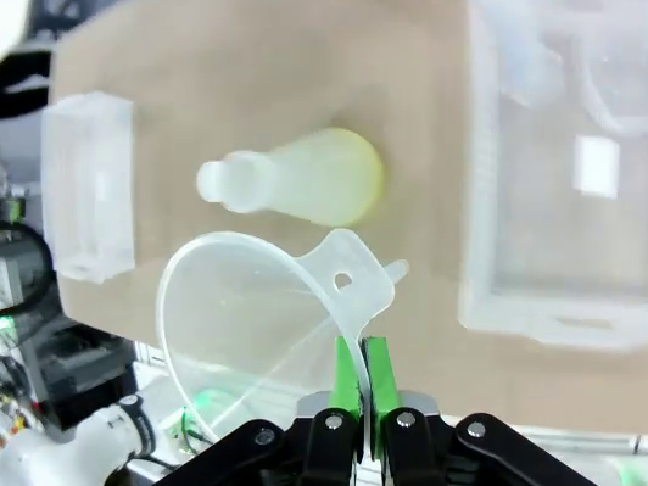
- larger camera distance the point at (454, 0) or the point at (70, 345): the point at (70, 345)
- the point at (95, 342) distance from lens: 2045 mm
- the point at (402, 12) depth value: 411 mm
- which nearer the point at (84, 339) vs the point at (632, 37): the point at (632, 37)
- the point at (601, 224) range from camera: 349 mm
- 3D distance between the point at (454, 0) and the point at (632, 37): 180 mm
